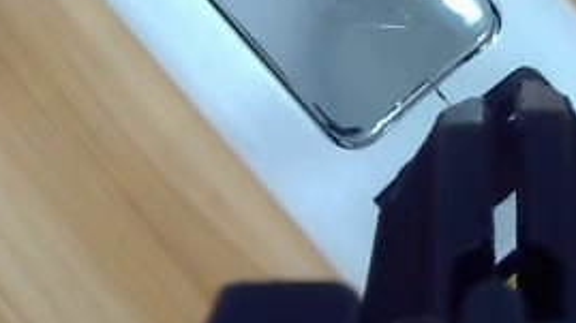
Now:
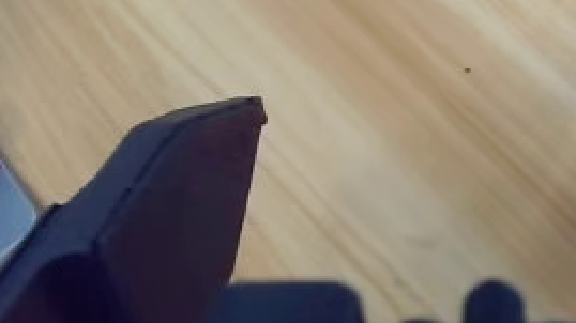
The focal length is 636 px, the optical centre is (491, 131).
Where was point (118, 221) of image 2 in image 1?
on the gripper
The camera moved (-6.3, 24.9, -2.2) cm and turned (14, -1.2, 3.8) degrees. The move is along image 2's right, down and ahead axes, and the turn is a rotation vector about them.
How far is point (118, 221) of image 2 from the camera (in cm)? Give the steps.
In image 1: it moves with the camera, so can't triangulate
Estimated depth ≈ 7.6 cm
